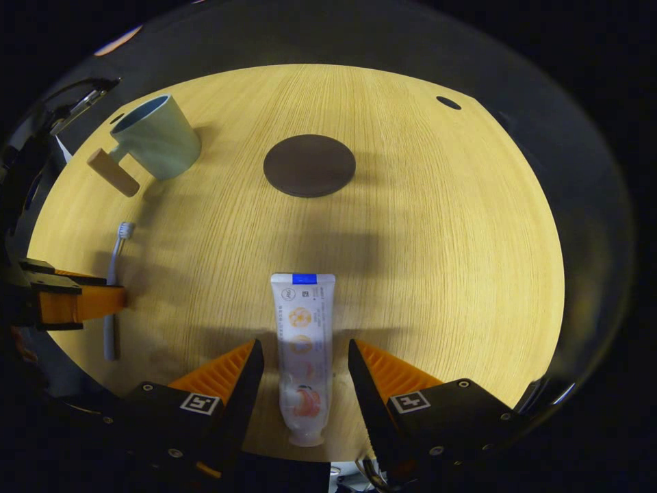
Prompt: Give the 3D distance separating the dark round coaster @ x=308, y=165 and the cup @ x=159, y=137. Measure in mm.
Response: Around 140 millimeters, point to point.

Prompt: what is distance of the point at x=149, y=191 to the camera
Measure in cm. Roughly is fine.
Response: That's 17 centimeters.

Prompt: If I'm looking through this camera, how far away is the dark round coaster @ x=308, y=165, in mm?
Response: It's 183 millimeters away.

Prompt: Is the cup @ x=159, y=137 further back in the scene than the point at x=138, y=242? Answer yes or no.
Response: no

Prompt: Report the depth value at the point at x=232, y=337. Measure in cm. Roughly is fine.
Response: The depth is 13 centimeters.

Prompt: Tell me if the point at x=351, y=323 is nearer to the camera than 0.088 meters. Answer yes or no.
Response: no

